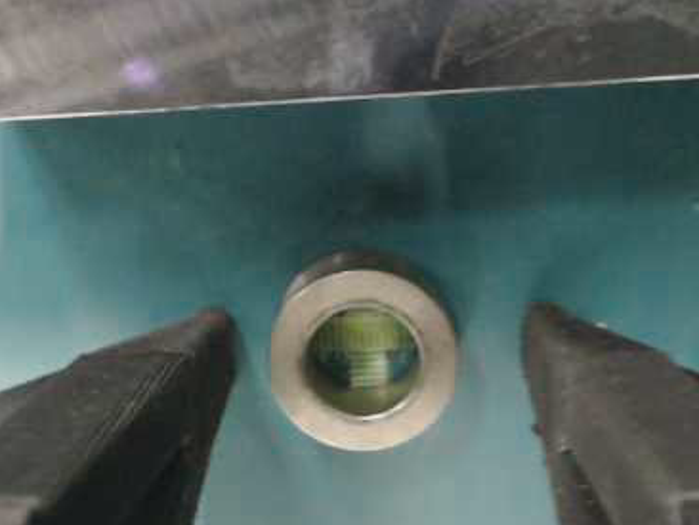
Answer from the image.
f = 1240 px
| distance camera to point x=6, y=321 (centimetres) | 16.9 |
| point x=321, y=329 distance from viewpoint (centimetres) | 16.5 |
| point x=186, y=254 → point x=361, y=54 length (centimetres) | 4.5 |
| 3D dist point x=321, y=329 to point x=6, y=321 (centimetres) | 4.3 |
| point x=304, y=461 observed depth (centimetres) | 17.4 |
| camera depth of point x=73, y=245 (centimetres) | 16.6 |
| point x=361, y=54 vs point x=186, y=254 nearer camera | point x=361, y=54 |
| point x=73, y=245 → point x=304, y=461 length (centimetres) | 4.3 |
